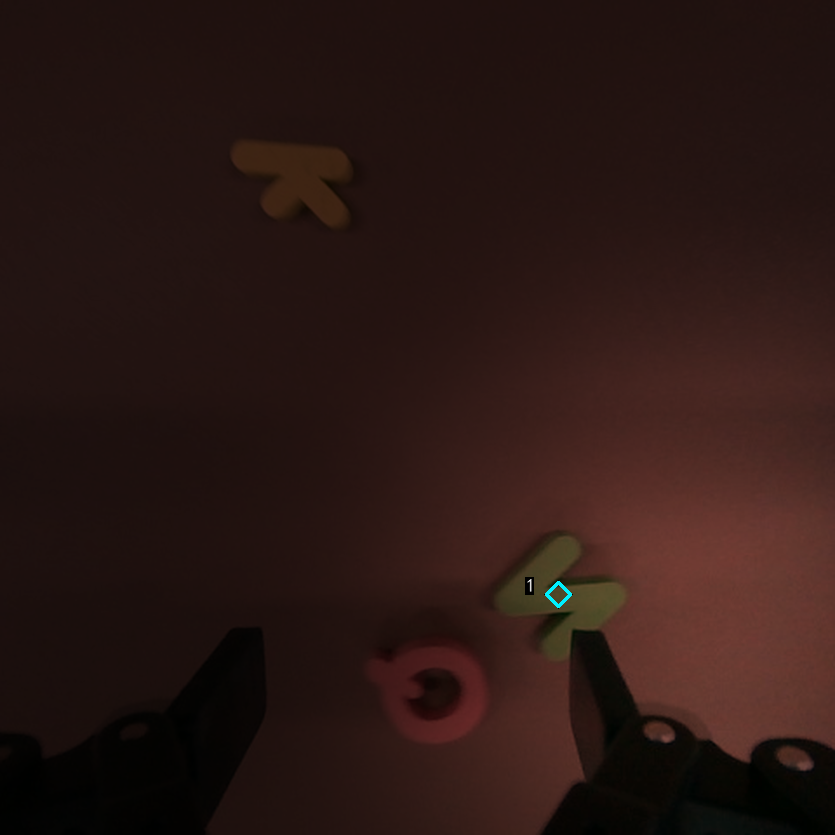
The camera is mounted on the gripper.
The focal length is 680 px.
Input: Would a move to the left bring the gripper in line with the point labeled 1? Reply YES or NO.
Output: NO
